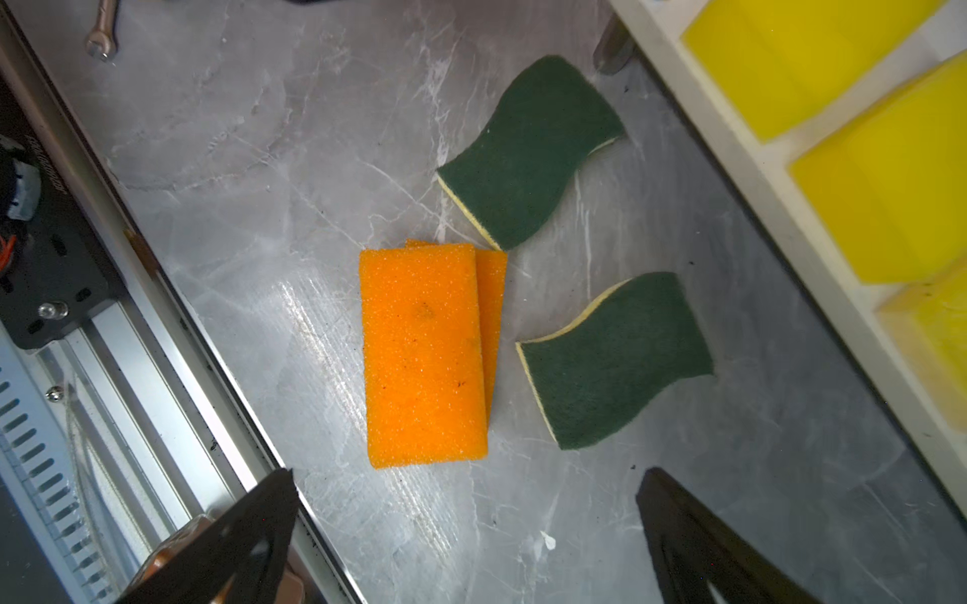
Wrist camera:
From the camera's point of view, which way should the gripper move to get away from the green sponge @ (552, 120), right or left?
Left.
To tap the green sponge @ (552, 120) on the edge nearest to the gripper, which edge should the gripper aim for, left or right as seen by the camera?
Left.
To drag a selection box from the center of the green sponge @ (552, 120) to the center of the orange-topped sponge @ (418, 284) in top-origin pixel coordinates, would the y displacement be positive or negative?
Positive.
